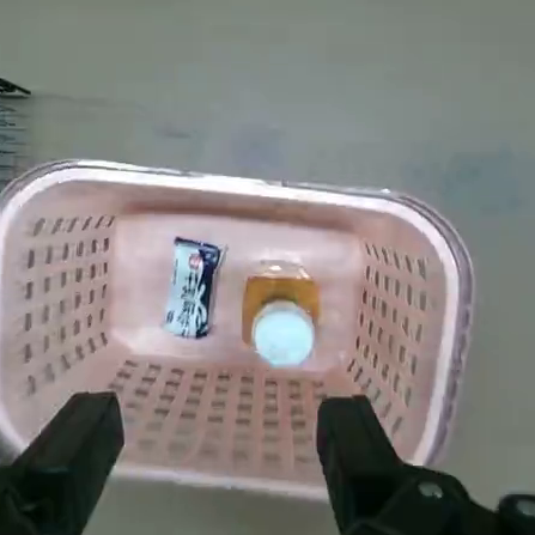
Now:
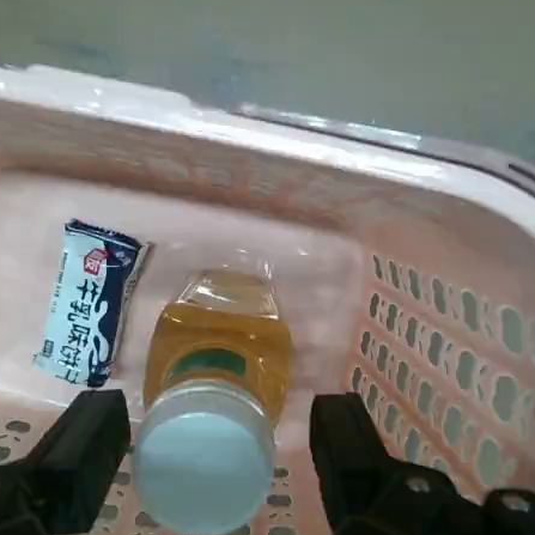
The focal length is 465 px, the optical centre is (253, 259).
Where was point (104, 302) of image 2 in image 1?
[203, 285]
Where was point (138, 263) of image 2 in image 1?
[220, 260]
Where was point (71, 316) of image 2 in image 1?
[183, 296]
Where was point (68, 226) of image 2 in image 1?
[176, 241]
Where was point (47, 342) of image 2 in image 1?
[169, 313]
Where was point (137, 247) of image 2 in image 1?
[218, 251]
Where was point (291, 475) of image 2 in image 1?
[326, 384]
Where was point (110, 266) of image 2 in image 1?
[205, 263]
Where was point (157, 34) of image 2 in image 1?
[219, 119]
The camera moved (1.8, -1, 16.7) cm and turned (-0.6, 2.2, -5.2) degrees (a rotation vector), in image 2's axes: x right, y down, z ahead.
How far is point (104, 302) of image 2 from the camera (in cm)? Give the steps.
In image 1: (203, 285)
Lens distortion: small
With the camera's turn undone = (203, 285) rotated by (0.6, -2.2, 5.2) degrees = (183, 275)
Parallax in x = 183 − 104 = 79 px
Pixels from centre = 183 − 253 = -70 px
Depth = (focal length × move right − pixels from centre × move ahead) ÷ parallax = (465 × 1.8 − (-70) × 16.7) ÷ 79 = (837 − (-1169)) ÷ 79 = 2006 ÷ 79 = 25.4 cm
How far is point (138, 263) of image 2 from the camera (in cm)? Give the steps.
In image 1: (220, 260)
Lens distortion: small
With the camera's turn undone = (220, 260) rotated by (0.6, -2.2, 5.2) degrees = (202, 251)
Parallax in x = 202 − 138 = 64 px
Pixels from centre = 202 − 253 = -51 px
Depth = (focal length × move right − pixels from centre × move ahead) ÷ parallax = (465 × 1.8 − (-51) × 16.7) ÷ 64 = (837 − (-851.7)) ÷ 64 = 1688.7 ÷ 64 = 26.4 cm
